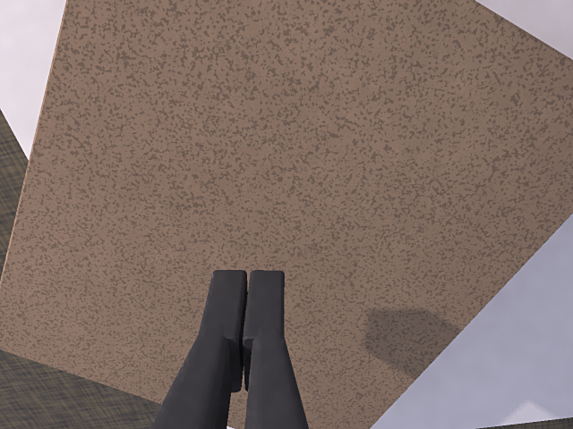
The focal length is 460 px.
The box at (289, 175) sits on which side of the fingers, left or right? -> Right
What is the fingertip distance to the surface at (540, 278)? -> ~13.5 cm
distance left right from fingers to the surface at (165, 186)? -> Left: 2.7 cm
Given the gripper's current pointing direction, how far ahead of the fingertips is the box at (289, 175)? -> ~2.3 cm
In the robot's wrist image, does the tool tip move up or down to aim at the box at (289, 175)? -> Up
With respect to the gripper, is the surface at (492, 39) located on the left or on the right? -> Right
